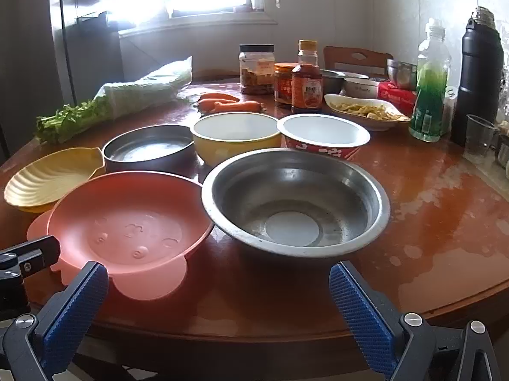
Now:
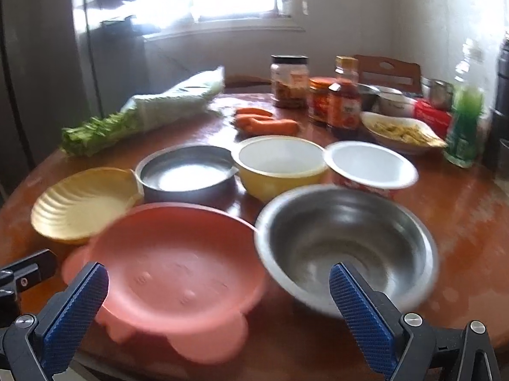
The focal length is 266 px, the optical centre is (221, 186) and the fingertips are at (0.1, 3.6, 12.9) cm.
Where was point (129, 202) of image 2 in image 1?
[92, 174]
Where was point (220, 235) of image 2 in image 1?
[174, 197]
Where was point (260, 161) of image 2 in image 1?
[214, 131]
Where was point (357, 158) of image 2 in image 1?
[311, 126]
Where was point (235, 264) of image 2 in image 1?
[186, 221]
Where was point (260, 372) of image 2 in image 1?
[211, 322]
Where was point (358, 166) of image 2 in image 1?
[312, 132]
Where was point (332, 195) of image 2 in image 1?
[283, 157]
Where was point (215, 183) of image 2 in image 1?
[171, 153]
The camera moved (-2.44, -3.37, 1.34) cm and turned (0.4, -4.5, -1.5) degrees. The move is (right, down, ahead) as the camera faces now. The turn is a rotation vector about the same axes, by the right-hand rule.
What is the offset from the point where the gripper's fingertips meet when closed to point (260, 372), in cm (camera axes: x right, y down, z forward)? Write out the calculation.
Match in image 1: (211, 322)
Lens distortion: too large to triangulate
Estimated depth ≈ 13.9 cm
Right of the camera ≈ 2.5 cm
Down from the camera ≈ 11.9 cm
Offset = (right, down, depth) - fingertips = (2.5, 11.9, 13.9) - (0.1, 3.6, 12.9) = (2.4, 8.3, 1.0) cm
Would closing now pinch that exact spot? no
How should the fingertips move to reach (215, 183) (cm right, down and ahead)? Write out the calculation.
Match in image 1: (171, 153)
Lens distortion: small
With the camera's turn undone = (171, 153) rotated by (-0.4, 4.5, 1.5) degrees = (193, 154)
Parallax in y = 154 - 183 = -29 px
Pixels from centre = 154 - 186 = -32 px
Depth = (focal length × move down - pixels from centre × move ahead) / parallax = (266 × (-3.37) - (-32) × 1.34) / (-29) = (-896.42 - (-42.88)) / (-29) = -853.54 / (-29) = 29.4 cm
Right of the camera = (x - centre x) × depth / focal length = (215 - 221) × 29.4 / 266 = -0.7 cm
Down from the camera = (y - centre y) × depth / focal length = (183 - 186) × 29.4 / 266 = -0.3 cm
Offset = (right, down, depth) - fingertips = (-0.7, -0.3, 29.4) - (0.1, 3.6, 12.9) = (-0.8, -3.9, 16.5) cm
Would closing now pinch that exact spot? no
